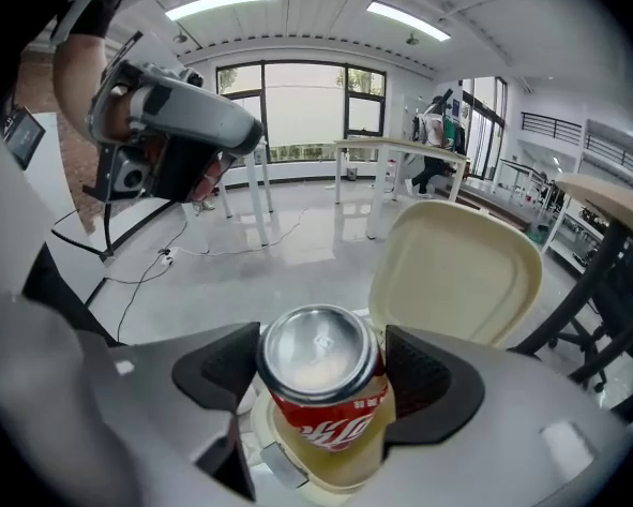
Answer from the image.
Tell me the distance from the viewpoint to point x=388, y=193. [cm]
245.3 centimetres
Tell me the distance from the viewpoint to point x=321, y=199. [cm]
211.9 centimetres
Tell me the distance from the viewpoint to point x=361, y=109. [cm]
271.5 centimetres
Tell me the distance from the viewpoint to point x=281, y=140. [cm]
286.9 centimetres
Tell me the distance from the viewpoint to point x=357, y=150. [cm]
325.6 centimetres
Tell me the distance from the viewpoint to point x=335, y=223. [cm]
152.3 centimetres
